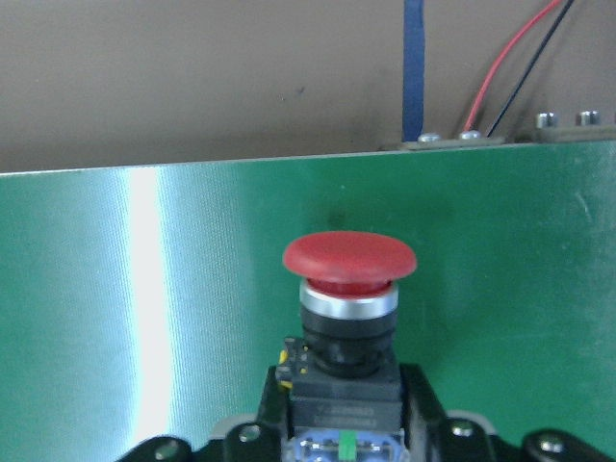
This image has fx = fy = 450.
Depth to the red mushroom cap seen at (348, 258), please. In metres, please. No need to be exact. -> About 0.13 metres.
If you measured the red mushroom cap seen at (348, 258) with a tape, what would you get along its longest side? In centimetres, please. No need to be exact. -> Maybe 4 centimetres.
